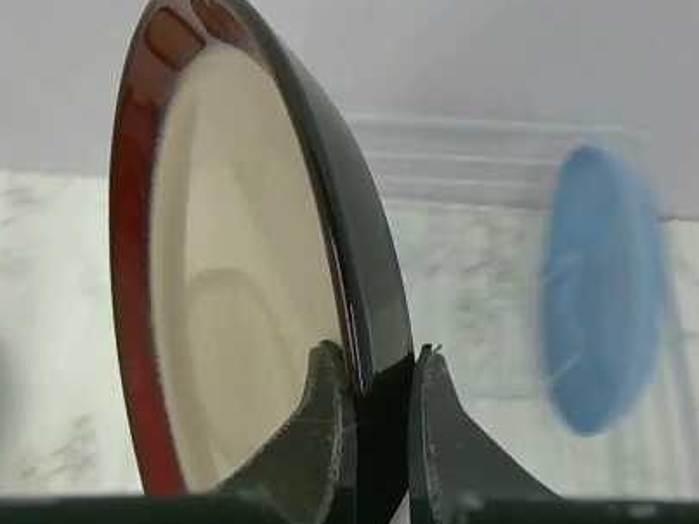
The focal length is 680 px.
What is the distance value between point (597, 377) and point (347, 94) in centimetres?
27.0

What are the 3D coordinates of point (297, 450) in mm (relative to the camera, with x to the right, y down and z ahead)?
(-7, 25, 92)

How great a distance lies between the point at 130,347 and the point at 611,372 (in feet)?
0.87

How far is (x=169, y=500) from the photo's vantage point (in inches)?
1.37

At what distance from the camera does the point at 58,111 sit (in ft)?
1.85

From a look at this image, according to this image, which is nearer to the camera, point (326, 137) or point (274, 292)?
point (326, 137)

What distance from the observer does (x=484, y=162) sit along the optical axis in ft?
1.82

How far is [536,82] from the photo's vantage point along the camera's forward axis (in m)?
0.48

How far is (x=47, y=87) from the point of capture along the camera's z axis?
0.54 metres

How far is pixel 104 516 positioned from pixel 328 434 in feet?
0.21

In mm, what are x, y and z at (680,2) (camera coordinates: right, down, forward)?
(204, -160, 405)

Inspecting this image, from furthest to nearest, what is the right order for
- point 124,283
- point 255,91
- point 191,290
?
point 124,283 > point 191,290 > point 255,91

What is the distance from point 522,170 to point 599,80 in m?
0.11

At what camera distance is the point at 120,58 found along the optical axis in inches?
19.83

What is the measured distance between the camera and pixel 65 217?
2.041 ft

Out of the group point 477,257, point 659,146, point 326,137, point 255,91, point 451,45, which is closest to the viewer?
point 326,137

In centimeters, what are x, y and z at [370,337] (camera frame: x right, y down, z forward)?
(0.4, 1.3, 11.4)

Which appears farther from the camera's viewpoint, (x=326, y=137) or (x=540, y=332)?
(x=540, y=332)

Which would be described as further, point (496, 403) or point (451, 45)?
point (496, 403)

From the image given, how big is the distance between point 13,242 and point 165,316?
1.353 ft

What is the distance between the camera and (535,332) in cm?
55.5

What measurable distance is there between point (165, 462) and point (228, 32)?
167 mm

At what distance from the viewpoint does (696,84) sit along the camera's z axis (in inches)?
18.21
